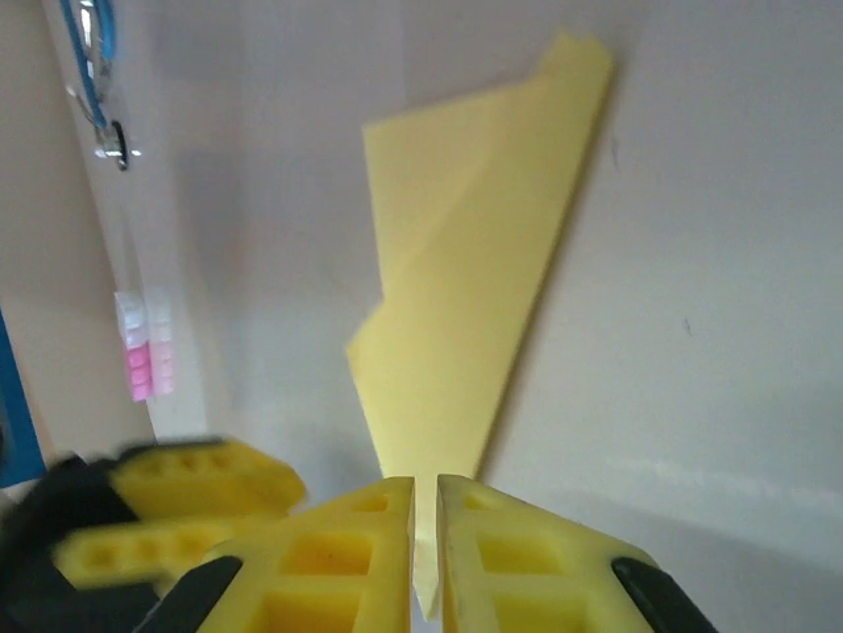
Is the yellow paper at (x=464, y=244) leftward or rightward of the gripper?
Right
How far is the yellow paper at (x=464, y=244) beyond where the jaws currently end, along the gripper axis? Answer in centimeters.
7.8 centimeters
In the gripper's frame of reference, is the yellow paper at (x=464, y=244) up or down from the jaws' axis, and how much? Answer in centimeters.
2.2 centimeters up
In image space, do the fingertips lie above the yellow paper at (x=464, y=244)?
No
